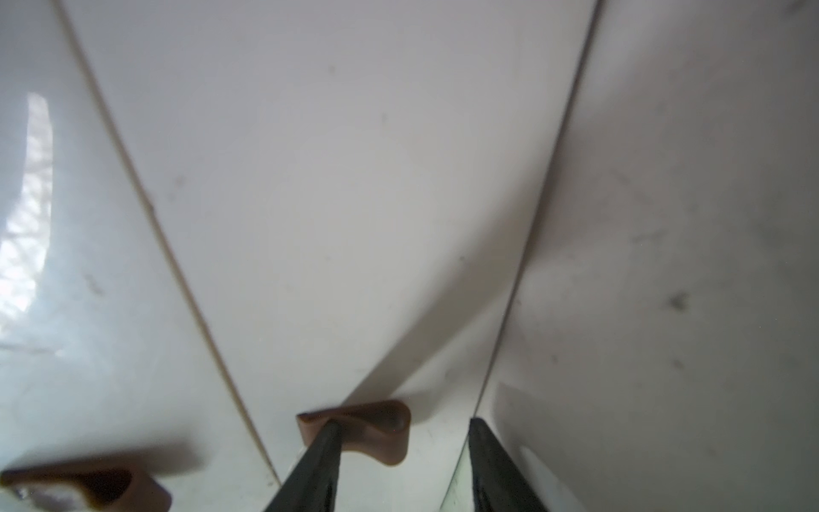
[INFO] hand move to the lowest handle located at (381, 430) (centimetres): 0.7 left; 0.2 up; 0.1 back
